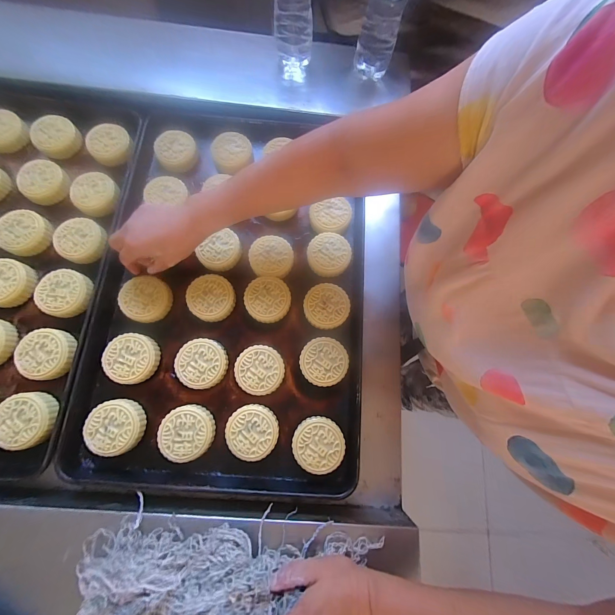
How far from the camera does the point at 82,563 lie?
1.055 ft

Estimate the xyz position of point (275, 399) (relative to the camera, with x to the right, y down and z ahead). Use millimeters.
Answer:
(-48, 137, 411)

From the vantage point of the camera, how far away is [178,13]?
1.027 m

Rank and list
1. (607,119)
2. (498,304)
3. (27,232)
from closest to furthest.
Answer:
(607,119), (498,304), (27,232)

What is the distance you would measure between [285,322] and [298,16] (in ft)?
1.679

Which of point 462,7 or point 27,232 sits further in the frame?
point 462,7

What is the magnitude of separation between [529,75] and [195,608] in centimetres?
52.8

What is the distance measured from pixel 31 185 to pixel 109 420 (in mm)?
400

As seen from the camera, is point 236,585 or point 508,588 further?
point 508,588

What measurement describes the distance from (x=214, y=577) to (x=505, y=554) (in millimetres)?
1389

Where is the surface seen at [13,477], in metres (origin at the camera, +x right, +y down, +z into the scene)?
(-0.391, 0.225, 0.366)

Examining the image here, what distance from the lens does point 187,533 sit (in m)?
0.335

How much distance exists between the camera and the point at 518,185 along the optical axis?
0.192 meters

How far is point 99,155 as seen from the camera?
0.469 metres

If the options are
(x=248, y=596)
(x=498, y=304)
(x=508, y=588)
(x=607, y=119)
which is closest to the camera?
(x=607, y=119)

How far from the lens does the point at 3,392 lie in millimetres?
403

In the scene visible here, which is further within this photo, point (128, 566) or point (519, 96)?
point (128, 566)

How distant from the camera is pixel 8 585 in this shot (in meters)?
0.329

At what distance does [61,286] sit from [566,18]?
582mm

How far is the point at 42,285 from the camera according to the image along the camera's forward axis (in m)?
0.409

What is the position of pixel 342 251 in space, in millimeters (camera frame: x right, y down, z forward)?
(57, -90, 443)

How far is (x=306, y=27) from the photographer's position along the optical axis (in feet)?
1.555

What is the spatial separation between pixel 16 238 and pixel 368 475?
0.649 metres
